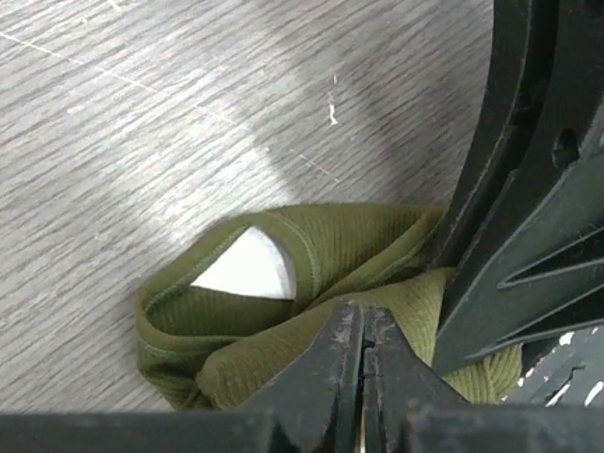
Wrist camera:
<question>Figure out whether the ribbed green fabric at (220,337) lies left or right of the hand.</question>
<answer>left</answer>
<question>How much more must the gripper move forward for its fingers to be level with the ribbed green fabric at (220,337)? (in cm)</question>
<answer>1.1</answer>
